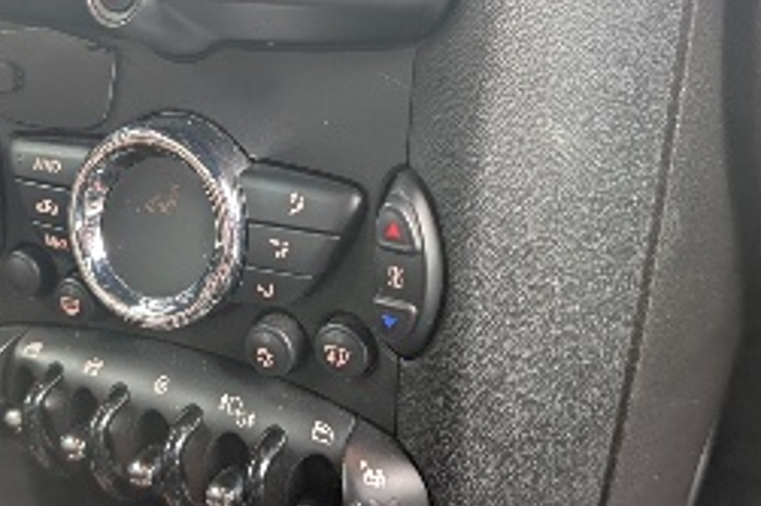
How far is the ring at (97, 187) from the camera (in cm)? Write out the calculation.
Edges: (162, 111), (162, 331)
True size ≈ 6.6 cm
Size in pixels = 331 - 111 = 220 px
Focal length ≈ 870 px
Distance = focal length · true size / size in pixels = 870 · 6.6 / 220 = 26.1 cm
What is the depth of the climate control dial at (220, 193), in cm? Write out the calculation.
Edges: (162, 111), (162, 331)
True size ≈ 6.6 cm
Size in pixels = 331 - 111 = 220 px
Distance = focal length · true size / size in pixels = 870 · 6.6 / 220 = 26.1 cm
